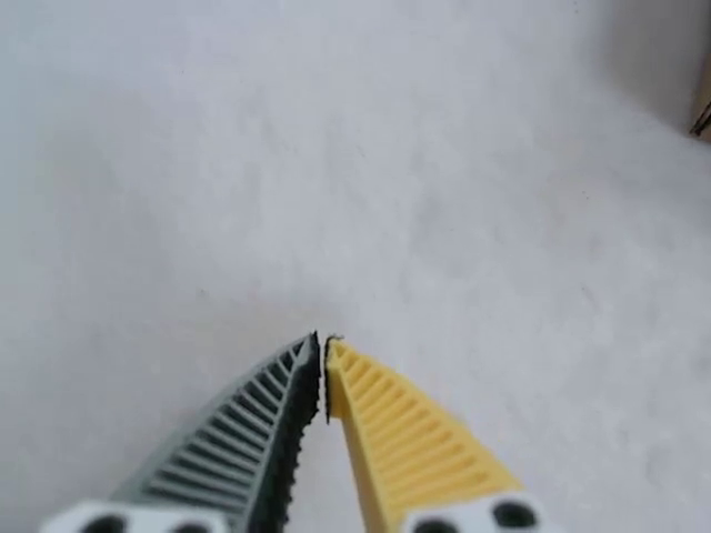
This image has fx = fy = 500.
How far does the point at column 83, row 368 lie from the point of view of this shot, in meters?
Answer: Roughly 0.160 meters from the viewpoint.
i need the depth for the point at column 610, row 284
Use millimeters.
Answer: It's about 155 millimeters away.
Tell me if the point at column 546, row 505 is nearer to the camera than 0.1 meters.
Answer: no
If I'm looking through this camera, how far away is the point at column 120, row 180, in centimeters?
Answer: The point at column 120, row 180 sits about 17.9 centimeters away.
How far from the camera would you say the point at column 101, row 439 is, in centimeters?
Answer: Depth: 15.3 centimeters.
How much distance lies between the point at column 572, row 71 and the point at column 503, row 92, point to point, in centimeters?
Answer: It's about 2.5 centimeters.
